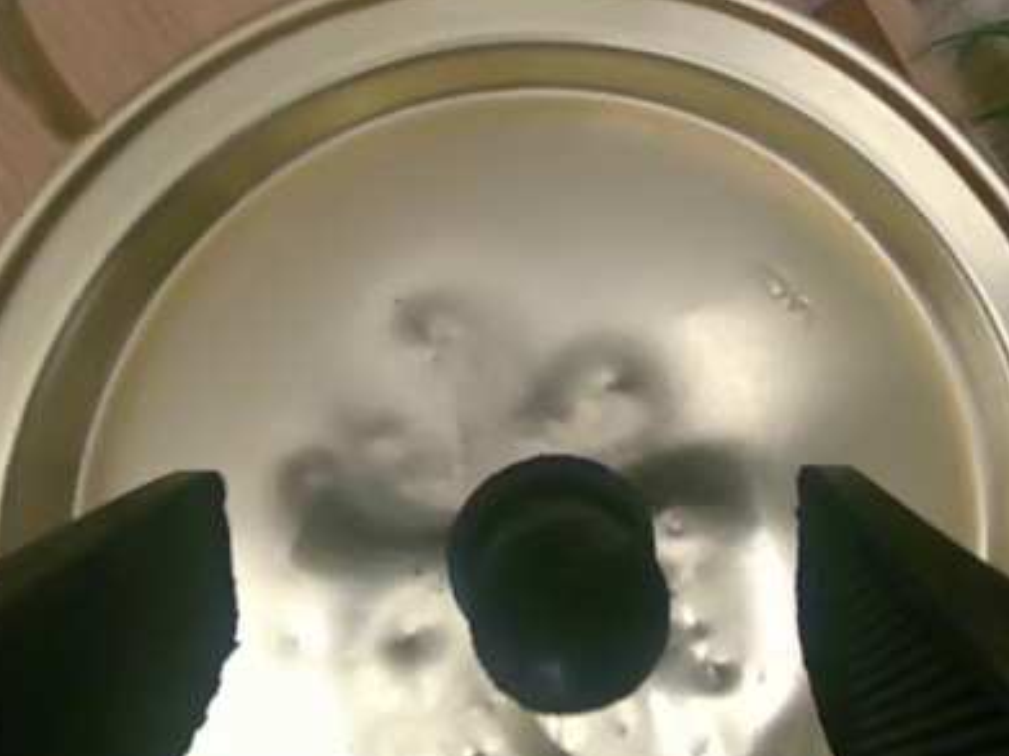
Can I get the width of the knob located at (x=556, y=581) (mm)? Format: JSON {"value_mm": 24}
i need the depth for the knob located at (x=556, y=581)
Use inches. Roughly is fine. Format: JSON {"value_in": 4}
